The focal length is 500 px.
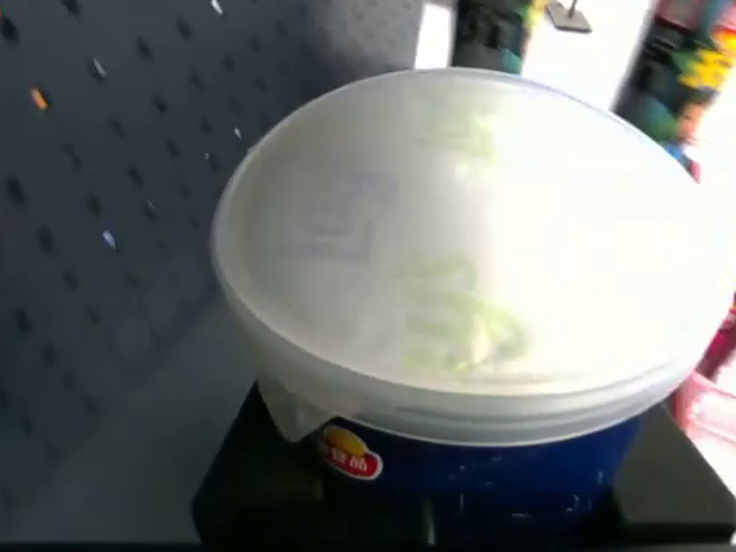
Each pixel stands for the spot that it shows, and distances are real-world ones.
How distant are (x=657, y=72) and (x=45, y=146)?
0.353 meters

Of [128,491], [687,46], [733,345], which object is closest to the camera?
[128,491]

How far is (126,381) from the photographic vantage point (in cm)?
28.9

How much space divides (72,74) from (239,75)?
111 millimetres

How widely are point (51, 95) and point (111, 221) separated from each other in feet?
0.207

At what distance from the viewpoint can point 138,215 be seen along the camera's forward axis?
26.2cm

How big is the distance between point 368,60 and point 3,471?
0.404 meters

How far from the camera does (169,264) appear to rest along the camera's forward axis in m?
0.295

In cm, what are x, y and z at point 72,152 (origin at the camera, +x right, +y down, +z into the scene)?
(-12.5, -5.2, 21.9)

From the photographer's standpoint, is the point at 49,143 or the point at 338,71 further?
the point at 338,71

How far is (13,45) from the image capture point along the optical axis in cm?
18.7

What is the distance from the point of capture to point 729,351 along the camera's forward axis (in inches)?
21.44

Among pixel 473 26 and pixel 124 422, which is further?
pixel 473 26

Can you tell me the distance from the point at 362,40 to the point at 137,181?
269 mm

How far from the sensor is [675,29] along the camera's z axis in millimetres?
306

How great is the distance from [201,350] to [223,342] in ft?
0.043

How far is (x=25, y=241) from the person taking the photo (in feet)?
0.704

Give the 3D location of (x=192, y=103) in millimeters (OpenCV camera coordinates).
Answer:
(-94, -92, 275)

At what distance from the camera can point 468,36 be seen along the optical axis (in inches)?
14.56

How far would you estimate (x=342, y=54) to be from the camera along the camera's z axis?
0.417m

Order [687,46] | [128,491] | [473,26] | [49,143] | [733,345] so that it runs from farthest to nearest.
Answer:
1. [733,345]
2. [473,26]
3. [687,46]
4. [128,491]
5. [49,143]

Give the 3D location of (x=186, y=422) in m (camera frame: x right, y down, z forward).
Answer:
(-0.099, 0.081, 0.278)

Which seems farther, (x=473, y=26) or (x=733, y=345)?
(x=733, y=345)
